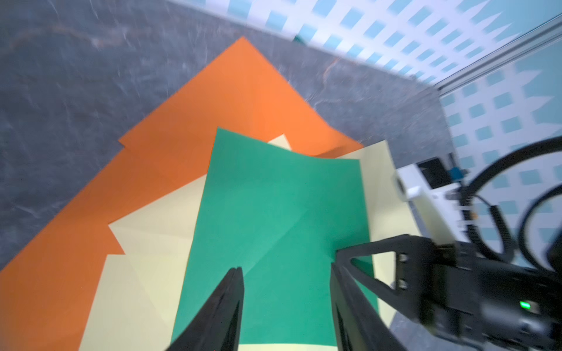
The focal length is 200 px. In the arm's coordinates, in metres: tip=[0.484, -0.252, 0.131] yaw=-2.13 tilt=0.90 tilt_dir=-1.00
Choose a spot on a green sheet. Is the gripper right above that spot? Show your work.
Green sheet: at (282, 211)
Going straight down, the gripper lands at: (227, 259)
Gap right in the image ≈ 0.060 m
Gap up in the image ≈ 0.048 m
Image right, in the arm's axes = (cos(yaw), sin(yaw)) = (cos(-2.13), sin(-2.13)) = (-0.531, -0.848)
Image up, in the arm's axes = (-sin(yaw), cos(yaw)) = (0.848, -0.531)
Move = gap right × image right + gap up × image up = 0.060 × (-0.531, -0.848) + 0.048 × (0.848, -0.531) = (0.009, -0.076) m
Target = tip + move = (0.484, -0.252) + (0.009, -0.076) = (0.493, -0.328) m
Distance to move = √(0.009² + (-0.076)²) = 0.077 m
Lined up (within 0.02 m)? 0.077 ≥ 0.02, so no
